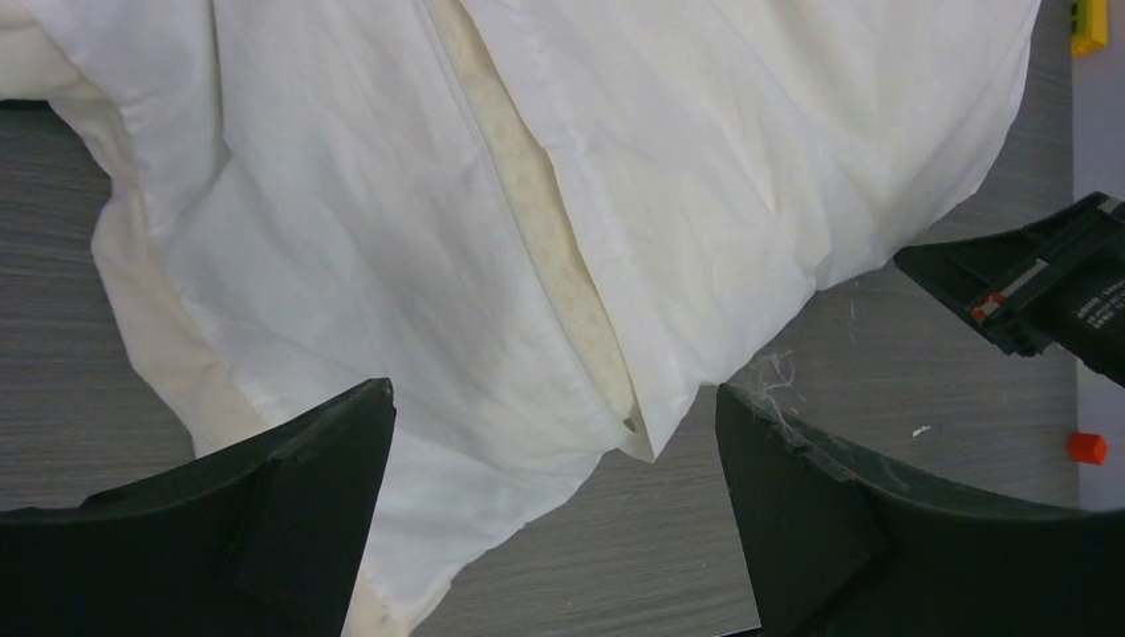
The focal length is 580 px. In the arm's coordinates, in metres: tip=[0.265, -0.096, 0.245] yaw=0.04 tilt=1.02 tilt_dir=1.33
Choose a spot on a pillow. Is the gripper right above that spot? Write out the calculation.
Pillow: pixel (571, 285)
Where the gripper would land: (431, 382)
Error right in the picture: about 0.063 m
Error up in the picture: about 0.049 m
Picture right, in the arm's axes = (cos(yaw), sin(yaw)) = (cos(0.04), sin(0.04)) = (0.999, 0.040)
Picture up, in the arm's axes = (-sin(yaw), cos(yaw)) = (-0.040, 0.999)
Move = error right * picture right + error up * picture up = 0.063 * (0.999, 0.040) + 0.049 * (-0.040, 0.999) = (0.061, 0.051) m
Target = tip + move = (0.265, -0.096) + (0.061, 0.051) = (0.326, -0.045) m
Distance to move = sqrt(0.061^2 + 0.051^2) = 0.080 m
Lined up (within 0.02 m)? 0.080 >= 0.02, so no
